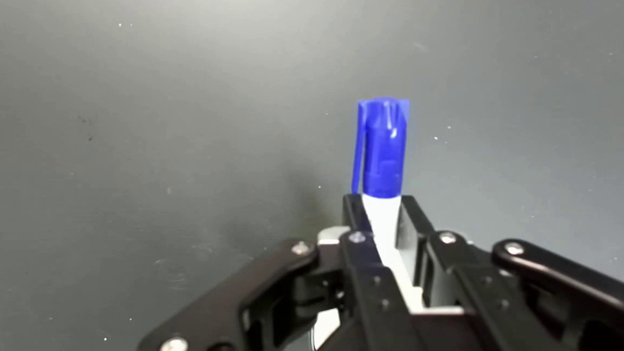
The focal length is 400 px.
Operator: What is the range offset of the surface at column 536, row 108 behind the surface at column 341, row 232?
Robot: Approximately 16.6 centimeters.
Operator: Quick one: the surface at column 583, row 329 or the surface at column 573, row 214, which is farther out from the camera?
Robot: The surface at column 573, row 214, by depth.
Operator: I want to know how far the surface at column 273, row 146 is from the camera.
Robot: 29.3 centimeters or so.
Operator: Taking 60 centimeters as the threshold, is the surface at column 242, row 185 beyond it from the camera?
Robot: No.
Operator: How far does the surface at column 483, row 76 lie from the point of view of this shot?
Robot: Depth: 30.4 centimeters.
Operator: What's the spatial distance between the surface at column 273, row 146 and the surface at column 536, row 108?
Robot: 20.3 centimeters
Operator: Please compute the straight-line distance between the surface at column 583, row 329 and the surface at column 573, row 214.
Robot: About 24.9 centimeters apart.
